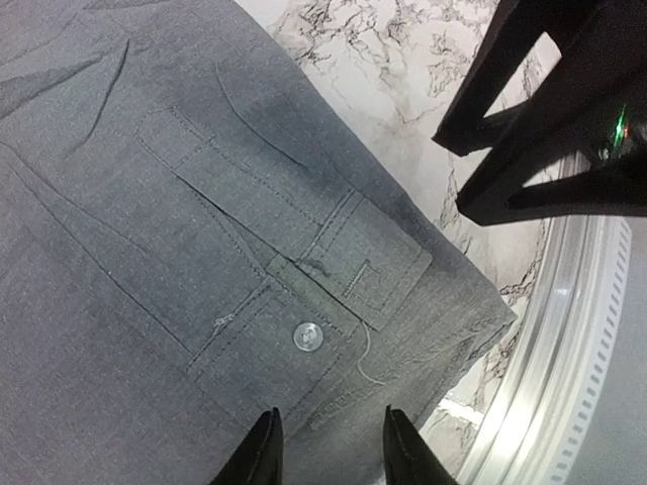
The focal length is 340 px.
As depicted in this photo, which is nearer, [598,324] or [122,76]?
[122,76]

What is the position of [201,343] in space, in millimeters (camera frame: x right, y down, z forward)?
(-55, 40, 137)

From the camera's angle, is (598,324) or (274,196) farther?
(598,324)

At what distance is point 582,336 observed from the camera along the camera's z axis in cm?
20.5

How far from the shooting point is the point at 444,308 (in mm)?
154

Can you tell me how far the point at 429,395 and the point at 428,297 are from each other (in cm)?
4.8

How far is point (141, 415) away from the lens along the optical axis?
0.124 m

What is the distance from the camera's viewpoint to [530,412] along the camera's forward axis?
181mm

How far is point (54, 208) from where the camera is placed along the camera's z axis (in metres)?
0.126

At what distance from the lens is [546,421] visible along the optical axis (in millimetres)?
184

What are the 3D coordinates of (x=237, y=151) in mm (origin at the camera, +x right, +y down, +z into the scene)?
(-43, -46, 151)

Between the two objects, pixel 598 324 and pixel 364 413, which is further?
pixel 598 324

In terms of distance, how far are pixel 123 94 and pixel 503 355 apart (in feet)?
0.846

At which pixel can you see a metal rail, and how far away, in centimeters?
(566, 334), 20.0 centimeters

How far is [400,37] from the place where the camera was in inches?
7.80

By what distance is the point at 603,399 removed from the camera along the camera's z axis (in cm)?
20.6

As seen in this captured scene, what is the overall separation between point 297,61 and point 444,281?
14.4 cm

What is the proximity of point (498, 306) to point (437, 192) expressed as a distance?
0.071 m

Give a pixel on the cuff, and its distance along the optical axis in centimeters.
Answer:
(329, 456), 14.2 centimeters
